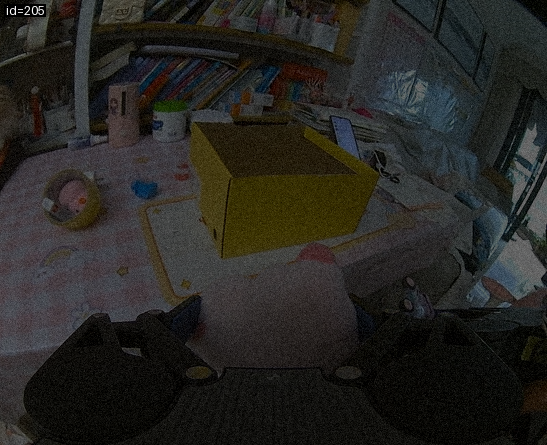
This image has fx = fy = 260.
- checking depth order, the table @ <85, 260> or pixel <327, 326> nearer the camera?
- Pixel <327, 326> sits closer.
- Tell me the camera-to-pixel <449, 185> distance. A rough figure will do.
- Around 1.52 metres.
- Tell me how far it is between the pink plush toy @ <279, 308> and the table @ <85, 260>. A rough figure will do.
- Approximately 0.31 metres.
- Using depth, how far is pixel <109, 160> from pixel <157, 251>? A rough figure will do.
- It comes to 0.35 metres.
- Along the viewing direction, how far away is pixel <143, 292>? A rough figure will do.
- Looks like 0.27 metres.
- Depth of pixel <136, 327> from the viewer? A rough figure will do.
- Depth: 0.08 metres.
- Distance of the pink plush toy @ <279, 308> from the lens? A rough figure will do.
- The depth is 0.11 metres.
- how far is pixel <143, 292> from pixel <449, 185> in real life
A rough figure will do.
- approx 1.95 metres
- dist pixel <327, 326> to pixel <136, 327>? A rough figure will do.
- My estimate is 0.08 metres.
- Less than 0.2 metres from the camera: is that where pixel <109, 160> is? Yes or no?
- no
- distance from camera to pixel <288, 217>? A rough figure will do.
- The camera is 0.34 metres from pixel <288, 217>.
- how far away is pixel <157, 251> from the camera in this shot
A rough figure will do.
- 0.32 metres.
